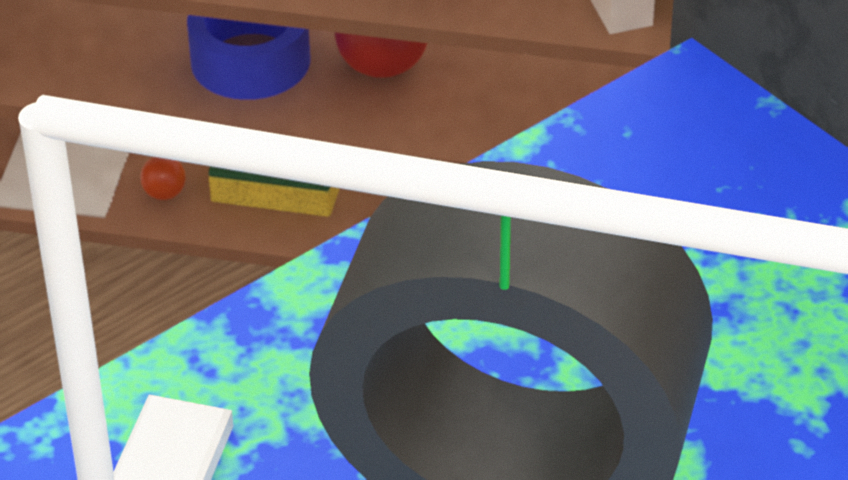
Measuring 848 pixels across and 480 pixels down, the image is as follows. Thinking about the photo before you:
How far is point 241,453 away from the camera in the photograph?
85.1 centimetres

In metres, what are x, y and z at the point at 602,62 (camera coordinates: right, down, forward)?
(0.144, -0.143, 1.996)

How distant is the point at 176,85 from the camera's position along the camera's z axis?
7.143 ft

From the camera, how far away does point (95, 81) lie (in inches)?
85.91

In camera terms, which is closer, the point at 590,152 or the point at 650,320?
the point at 650,320

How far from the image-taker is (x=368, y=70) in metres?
2.152

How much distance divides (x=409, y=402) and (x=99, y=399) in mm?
92

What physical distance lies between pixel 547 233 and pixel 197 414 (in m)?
0.214

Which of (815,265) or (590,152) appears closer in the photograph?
(815,265)

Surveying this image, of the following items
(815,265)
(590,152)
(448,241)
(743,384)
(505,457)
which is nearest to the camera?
(815,265)

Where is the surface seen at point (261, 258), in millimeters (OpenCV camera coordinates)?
(-146, 17, 2230)

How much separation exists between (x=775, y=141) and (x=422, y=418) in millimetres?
282

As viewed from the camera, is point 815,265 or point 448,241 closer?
point 815,265

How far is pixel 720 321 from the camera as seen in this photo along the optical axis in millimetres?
894

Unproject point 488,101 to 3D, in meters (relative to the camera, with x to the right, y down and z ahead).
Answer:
(0.056, -0.120, 2.158)

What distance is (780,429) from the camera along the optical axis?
85.6 centimetres

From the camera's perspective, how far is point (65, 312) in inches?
27.76

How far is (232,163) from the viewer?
64.7 centimetres

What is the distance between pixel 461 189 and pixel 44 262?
132 mm

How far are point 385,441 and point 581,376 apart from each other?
6.70 inches

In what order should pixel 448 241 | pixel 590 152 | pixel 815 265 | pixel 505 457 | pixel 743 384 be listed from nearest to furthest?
pixel 815 265 → pixel 448 241 → pixel 505 457 → pixel 743 384 → pixel 590 152

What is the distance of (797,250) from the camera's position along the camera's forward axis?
0.618 meters

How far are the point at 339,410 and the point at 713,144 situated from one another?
0.297m
